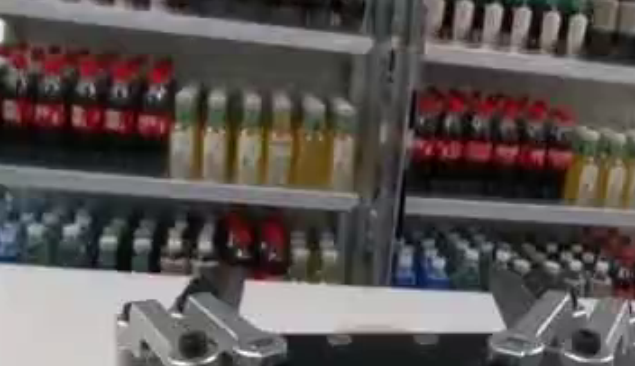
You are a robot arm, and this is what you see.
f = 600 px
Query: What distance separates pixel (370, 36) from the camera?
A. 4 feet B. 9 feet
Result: A
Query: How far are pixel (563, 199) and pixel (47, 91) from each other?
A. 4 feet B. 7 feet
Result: A
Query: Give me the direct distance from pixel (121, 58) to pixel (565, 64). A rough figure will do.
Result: 4 feet
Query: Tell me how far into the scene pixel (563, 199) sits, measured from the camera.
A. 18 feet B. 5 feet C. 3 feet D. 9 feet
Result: B
